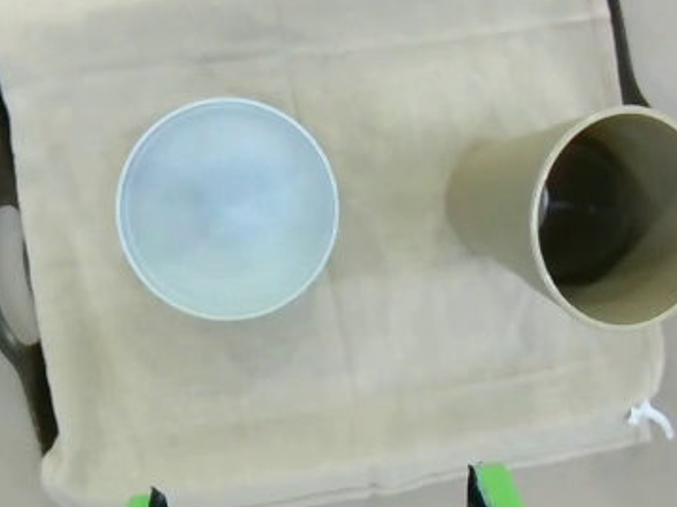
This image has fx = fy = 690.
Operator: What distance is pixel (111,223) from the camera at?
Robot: Roughly 37.5 centimetres
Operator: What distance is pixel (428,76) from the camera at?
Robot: Roughly 40.0 centimetres
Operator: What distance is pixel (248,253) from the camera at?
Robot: Roughly 38.7 centimetres
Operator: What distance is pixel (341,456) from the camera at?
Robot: Roughly 43.1 centimetres
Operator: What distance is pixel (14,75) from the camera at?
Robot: Roughly 34.8 centimetres
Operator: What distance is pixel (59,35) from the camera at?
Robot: Roughly 34.6 centimetres
